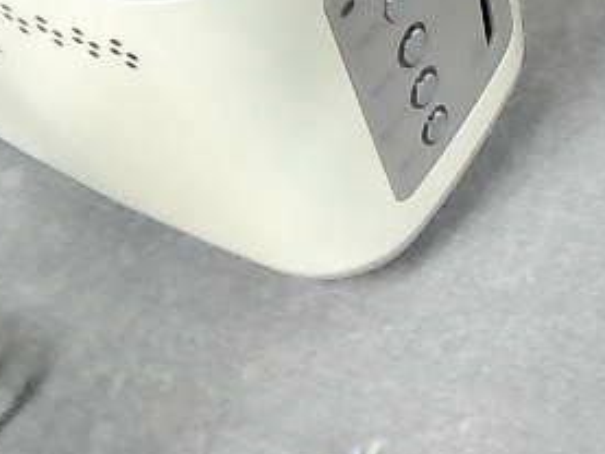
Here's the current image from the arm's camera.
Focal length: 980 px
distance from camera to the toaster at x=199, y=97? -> 27 centimetres or so.
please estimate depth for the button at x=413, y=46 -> Depth: 30 centimetres.
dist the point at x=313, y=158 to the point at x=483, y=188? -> Best guess: 11 centimetres.
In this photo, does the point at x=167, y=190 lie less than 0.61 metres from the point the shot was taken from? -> Yes.
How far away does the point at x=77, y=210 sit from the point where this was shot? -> That's 44 centimetres.
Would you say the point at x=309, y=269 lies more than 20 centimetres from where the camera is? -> Yes.
